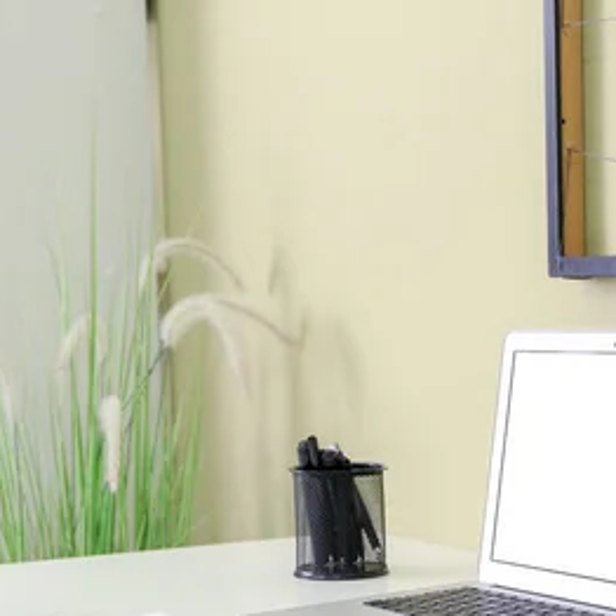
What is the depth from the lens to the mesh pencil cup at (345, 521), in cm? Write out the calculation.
Edge pixels: (353, 463), (353, 579)
True size across the view ≈ 10.8 cm
Size in the image = 579 - 463 = 116 px
Focal length ≈ 1630 px
Depth = focal length * true size / size in the image = 1630 * 10.8 / 116 = 151.8 cm
